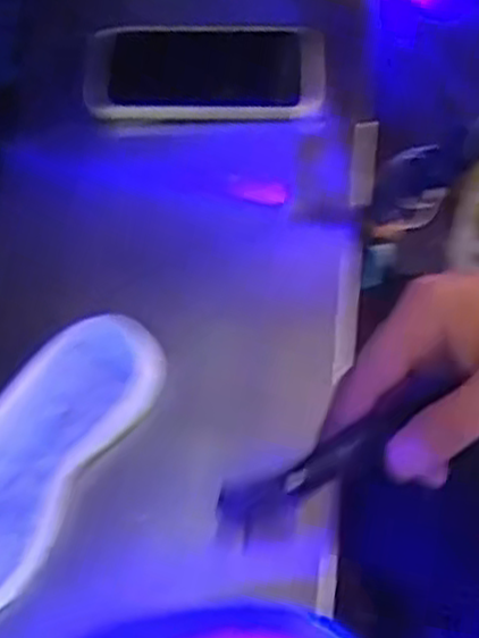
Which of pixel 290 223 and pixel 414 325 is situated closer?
pixel 414 325

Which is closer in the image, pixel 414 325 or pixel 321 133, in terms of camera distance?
pixel 414 325

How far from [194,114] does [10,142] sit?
0.136 m

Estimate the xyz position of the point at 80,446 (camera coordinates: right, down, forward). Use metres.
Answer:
(-0.091, 0.073, 0.498)

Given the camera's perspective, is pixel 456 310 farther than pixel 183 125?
No

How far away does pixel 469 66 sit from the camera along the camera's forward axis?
2.584 ft

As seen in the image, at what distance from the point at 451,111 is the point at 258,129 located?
0.994ft

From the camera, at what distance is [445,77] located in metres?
0.810

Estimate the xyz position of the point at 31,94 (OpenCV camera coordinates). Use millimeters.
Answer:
(-152, -164, 645)

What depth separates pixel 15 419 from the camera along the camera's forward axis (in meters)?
0.506

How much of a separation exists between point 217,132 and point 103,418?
22.6 cm

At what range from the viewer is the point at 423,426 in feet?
1.155

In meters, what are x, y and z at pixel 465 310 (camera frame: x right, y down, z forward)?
(0.094, -0.004, 0.358)

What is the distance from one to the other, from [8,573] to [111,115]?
1.038 feet

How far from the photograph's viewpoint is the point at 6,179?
0.626 metres

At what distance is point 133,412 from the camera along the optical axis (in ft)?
1.675

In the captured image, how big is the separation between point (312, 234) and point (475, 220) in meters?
0.112

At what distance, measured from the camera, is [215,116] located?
0.613 metres

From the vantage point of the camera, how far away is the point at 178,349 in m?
0.616

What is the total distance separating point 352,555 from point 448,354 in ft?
1.011

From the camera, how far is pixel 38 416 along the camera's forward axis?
19.91 inches
